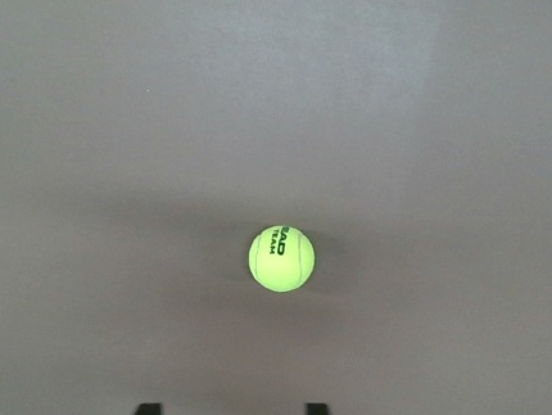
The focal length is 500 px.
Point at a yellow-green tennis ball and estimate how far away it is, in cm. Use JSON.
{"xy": [280, 255], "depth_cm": 46.1}
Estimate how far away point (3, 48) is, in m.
0.490
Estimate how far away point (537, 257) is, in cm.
52.1
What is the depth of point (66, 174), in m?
0.520
